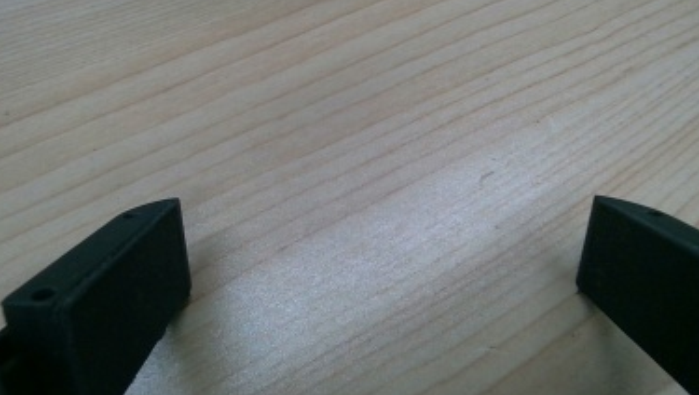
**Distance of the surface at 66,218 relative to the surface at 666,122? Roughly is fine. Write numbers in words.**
fifteen centimetres

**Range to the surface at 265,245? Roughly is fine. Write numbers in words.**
nine centimetres

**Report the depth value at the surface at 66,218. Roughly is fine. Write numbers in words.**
nine centimetres

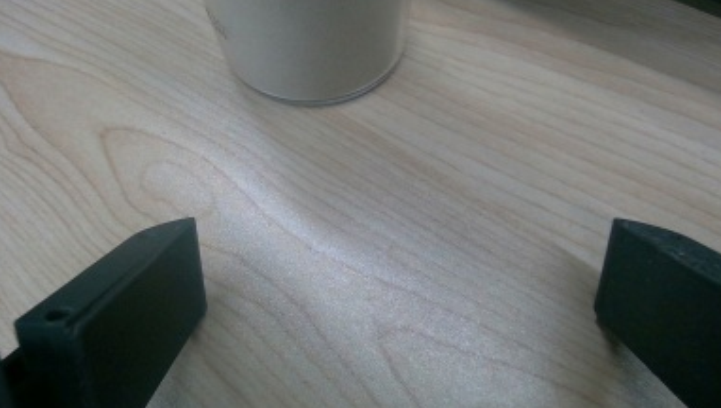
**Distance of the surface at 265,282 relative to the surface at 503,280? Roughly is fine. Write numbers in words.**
five centimetres

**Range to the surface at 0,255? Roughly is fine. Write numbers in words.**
nine centimetres

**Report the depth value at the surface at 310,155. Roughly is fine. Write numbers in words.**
ten centimetres

